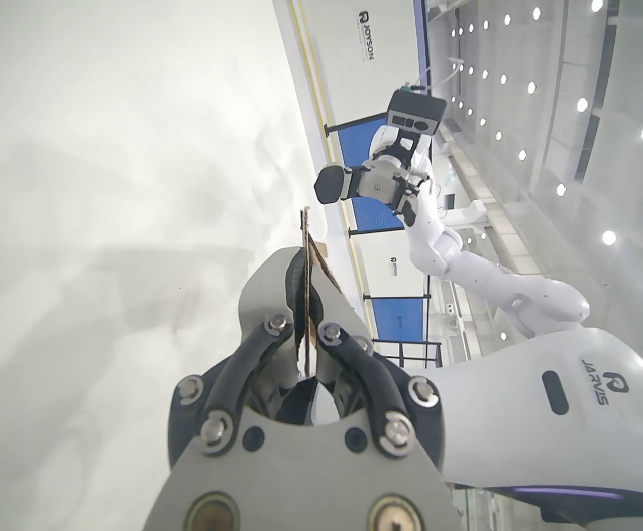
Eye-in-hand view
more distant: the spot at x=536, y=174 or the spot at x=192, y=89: the spot at x=536, y=174
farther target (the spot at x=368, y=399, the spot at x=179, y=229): the spot at x=179, y=229
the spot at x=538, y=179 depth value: 4245 millimetres
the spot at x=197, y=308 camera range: 271 millimetres
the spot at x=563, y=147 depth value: 3569 millimetres
